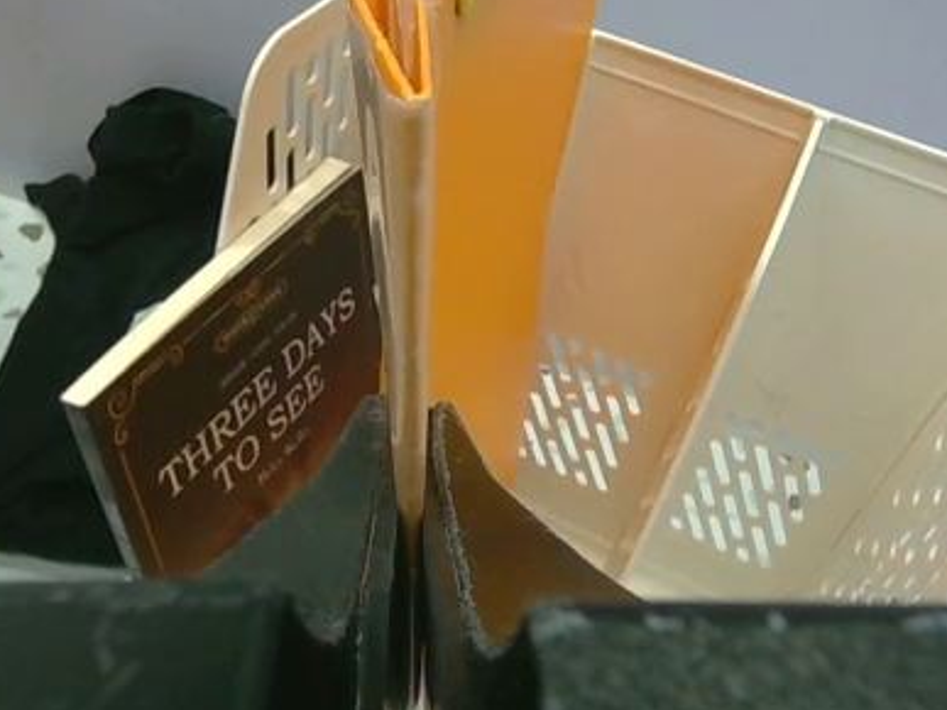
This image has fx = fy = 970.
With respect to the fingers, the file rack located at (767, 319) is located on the right.
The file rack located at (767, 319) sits 0.338 m from the camera.
